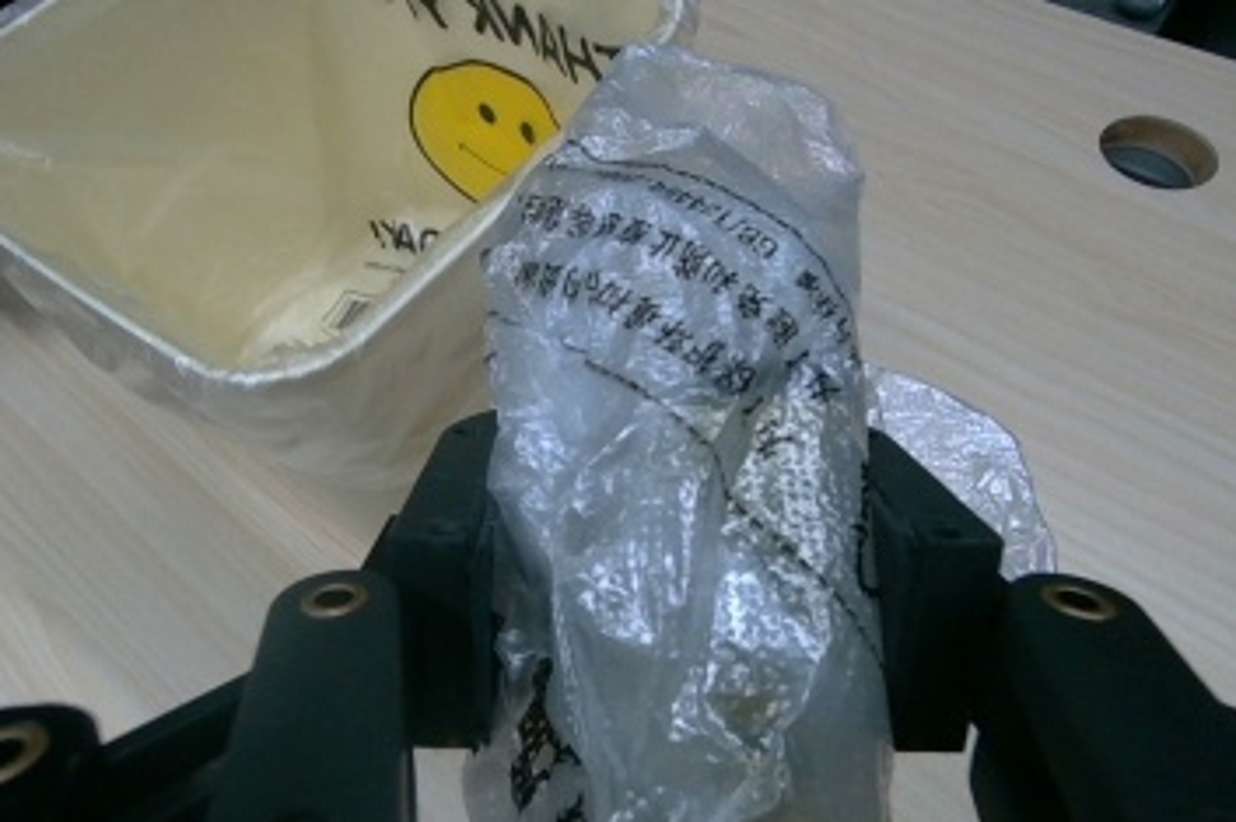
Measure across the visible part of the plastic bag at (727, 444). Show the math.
Physical span ≈ 4.0 cm
Endpoints: (498, 444), (863, 444)
Apparent span = 863 - 498 = 365 px
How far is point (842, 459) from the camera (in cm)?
8.1
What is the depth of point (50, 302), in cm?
16.7
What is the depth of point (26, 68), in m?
0.209
